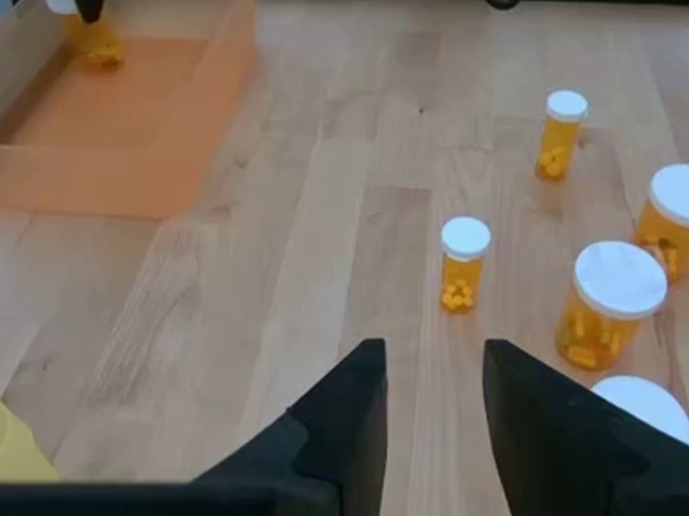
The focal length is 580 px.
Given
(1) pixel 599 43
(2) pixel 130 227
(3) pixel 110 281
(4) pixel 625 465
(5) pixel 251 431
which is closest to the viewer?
(4) pixel 625 465

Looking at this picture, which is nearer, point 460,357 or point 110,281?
point 460,357

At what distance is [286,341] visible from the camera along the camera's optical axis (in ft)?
1.13

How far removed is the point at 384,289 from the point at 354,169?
11.5cm

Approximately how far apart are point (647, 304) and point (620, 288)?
1.4cm

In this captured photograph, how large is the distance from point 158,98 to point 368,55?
18.9cm

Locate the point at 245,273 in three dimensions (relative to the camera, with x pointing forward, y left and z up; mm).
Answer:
(381, 64, -11)

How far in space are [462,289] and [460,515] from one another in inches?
4.87

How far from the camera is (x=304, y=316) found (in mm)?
356

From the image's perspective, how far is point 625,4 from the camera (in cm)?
56.2

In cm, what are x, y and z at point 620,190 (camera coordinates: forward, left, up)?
(40.1, -19.9, 4.9)

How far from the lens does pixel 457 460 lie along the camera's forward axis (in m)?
0.29

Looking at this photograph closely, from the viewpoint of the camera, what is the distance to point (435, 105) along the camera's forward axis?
479 millimetres

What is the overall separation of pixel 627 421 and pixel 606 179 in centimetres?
38.3

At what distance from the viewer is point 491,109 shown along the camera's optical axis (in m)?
0.47

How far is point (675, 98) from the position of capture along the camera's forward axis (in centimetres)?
46.4

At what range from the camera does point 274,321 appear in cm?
35.6

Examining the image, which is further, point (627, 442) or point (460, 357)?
point (460, 357)

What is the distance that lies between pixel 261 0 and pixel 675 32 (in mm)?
411

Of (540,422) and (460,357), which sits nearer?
(540,422)

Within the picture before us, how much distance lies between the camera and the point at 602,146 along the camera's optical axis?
43.3cm

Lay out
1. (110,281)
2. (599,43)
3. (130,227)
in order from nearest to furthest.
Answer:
(110,281) → (130,227) → (599,43)

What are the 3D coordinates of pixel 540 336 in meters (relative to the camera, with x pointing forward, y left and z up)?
(0.333, -0.117, -0.046)
